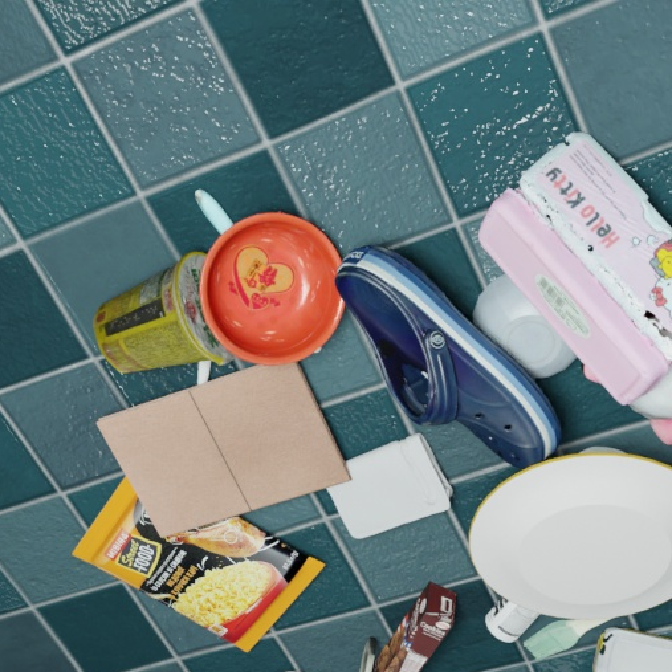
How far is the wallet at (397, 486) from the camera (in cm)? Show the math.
Edge pixels: (335, 506), (440, 467)
Physical size parallel to the image plane ≈ 11.1 cm
Size in the image = √((440 − 335)² + (506 − 467)²) = 112 px
Focal length ≈ 1220 px
Distance from the camera = focal length × physical size / size in the image = 1220 × 11.1 / 112 = 120.9 cm
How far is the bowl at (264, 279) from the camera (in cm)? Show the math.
Edge pixels: (271, 212), (271, 365)
Physical size parallel to the image plane ≈ 13.3 cm
Size in the image = 365 − 212 = 153 px
Distance from the camera = focal length × physical size / size in the image = 1220 × 13.3 / 153 = 106.1 cm
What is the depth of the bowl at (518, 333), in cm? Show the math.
Edge pixels: (483, 289), (558, 373)
Physical size parallel to the image plane ≈ 9.9 cm
Size in the image = √((558 − 483)² + (373 − 289)²) = 113 px
Distance from the camera = focal length × physical size / size in the image = 1220 × 9.9 / 113 = 106.9 cm
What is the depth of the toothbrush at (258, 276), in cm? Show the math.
Edge pixels: (267, 213), (267, 364)
Physical size parallel to the image plane ≈ 13.5 cm
Size in the image = 364 − 213 = 151 px
Distance from the camera = focal length × physical size / size in the image = 1220 × 13.5 / 151 = 109.1 cm
